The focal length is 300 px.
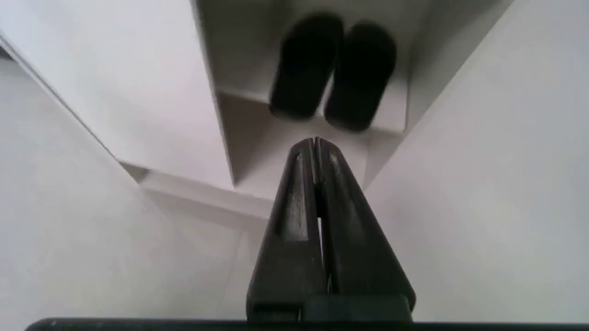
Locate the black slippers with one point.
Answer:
(308, 69)

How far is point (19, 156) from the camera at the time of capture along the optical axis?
30.19 inches

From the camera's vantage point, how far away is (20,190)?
2.368 ft
